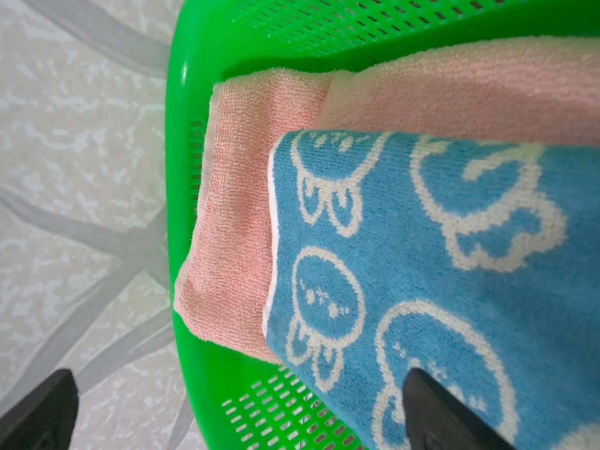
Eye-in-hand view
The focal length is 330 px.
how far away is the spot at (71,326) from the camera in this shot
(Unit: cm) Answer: 23.1
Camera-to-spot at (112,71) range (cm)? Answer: 19.7
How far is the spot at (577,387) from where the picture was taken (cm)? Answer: 10.6
